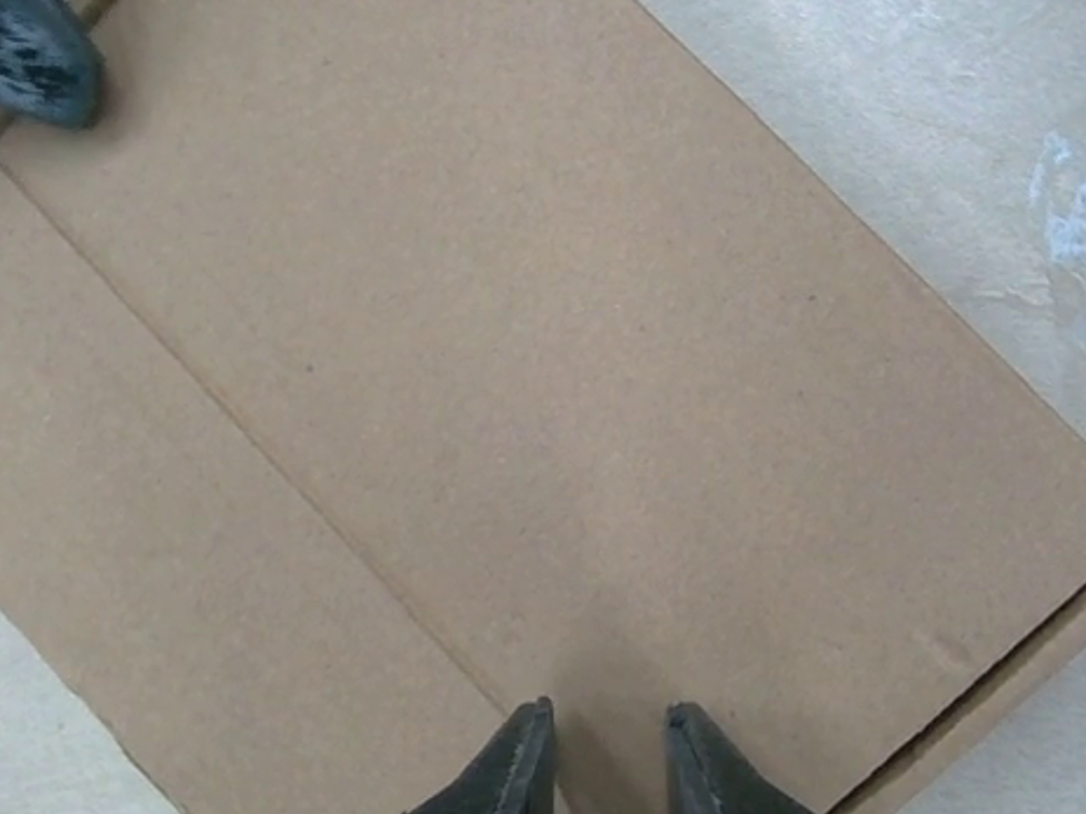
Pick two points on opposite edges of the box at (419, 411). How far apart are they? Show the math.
Physical span ≈ 13.8 cm
Endpoints: (108, 723), (735, 96)
Apparent span = sqrt((735 - 108)^2 + (723 - 96)^2) = 887 px
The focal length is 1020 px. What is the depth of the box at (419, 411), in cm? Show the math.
Depth = focal length * physical span / apparent span = 1020 * 13.8 / 887 = 15.9 cm
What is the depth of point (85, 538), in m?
0.162
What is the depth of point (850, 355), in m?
0.149
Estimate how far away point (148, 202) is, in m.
0.162
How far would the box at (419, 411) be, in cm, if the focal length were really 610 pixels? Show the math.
Depth = focal length * physical span / apparent span = 610 * 13.8 / 887 = 9.5 cm
